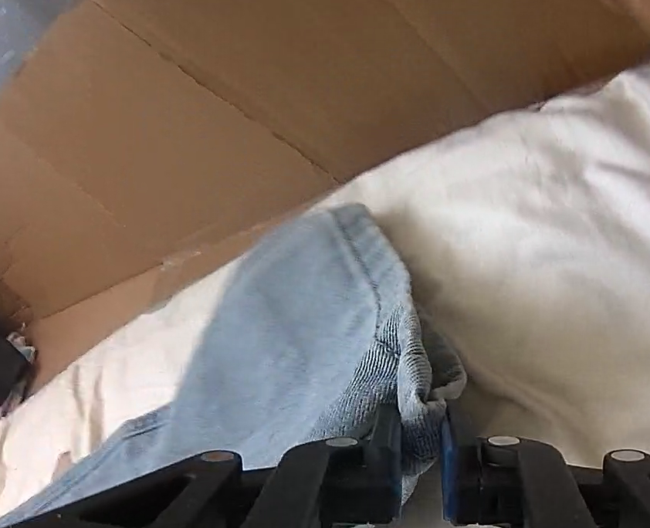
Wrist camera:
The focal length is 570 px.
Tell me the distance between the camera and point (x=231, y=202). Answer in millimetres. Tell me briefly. 418mm from the camera.
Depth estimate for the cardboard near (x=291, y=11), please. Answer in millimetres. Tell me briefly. Around 252mm.
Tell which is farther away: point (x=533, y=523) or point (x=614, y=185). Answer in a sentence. It would be point (x=614, y=185).
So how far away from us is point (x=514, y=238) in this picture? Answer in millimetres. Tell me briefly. Maybe 238mm.
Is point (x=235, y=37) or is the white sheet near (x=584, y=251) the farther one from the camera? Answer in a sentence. Point (x=235, y=37) is farther.
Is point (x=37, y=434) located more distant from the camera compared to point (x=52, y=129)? Yes
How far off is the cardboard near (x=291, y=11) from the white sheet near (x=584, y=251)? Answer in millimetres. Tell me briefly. Close to 172mm.
